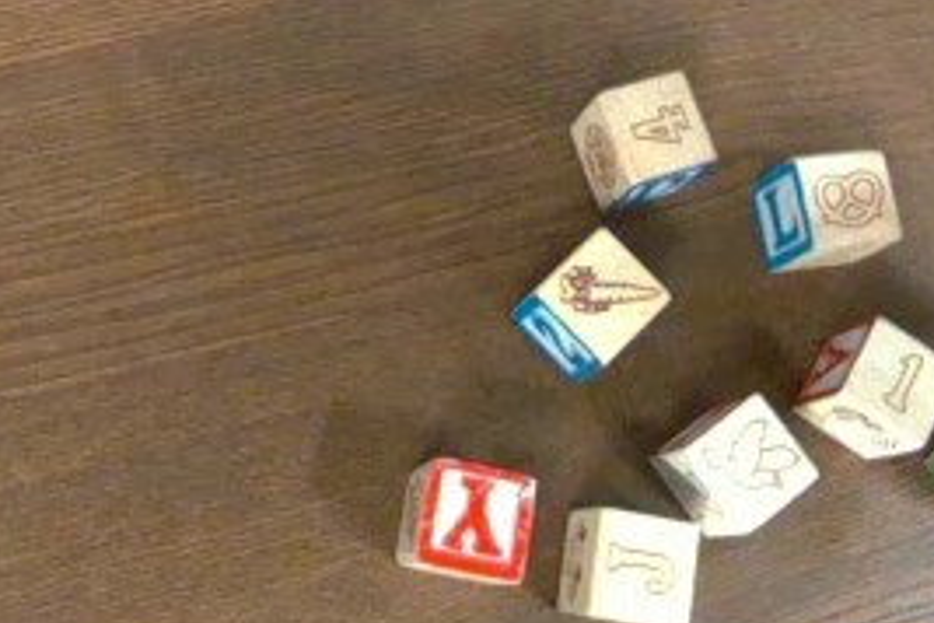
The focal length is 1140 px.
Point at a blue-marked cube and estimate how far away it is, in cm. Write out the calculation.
Pixel: (827, 211)
Endpoints: (811, 155), (839, 263)
Size in the image = √((839 - 811)² + (263 - 155)²) = 112 px
Real size ≈ 3.5 cm
Distance from the camera = focal length × real size / size in the image = 1140 × 3.5 / 112 = 35.6 cm
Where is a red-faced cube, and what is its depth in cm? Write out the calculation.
Pixel: (470, 502)
Endpoints: (407, 511), (528, 529)
Size in the image = √((528 - 407)² + (529 - 511)²) = 122 px
Real size ≈ 3.4 cm
Distance from the camera = focal length × real size / size in the image = 1140 × 3.4 / 122 = 31.8 cm
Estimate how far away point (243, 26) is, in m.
0.369
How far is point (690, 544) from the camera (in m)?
0.321
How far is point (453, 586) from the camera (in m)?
0.341
